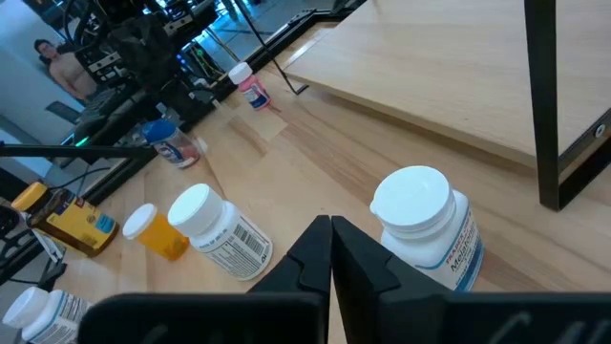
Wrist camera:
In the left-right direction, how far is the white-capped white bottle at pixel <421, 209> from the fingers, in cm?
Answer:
right: 4.7
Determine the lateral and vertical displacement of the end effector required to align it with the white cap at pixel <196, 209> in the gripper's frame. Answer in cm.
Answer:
left: 9.5, down: 5.6
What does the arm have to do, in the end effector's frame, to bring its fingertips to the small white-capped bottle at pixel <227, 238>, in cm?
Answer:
left: 7.4, down: 8.7, forward: 13.0
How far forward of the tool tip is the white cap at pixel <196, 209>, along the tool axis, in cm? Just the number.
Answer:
12.3
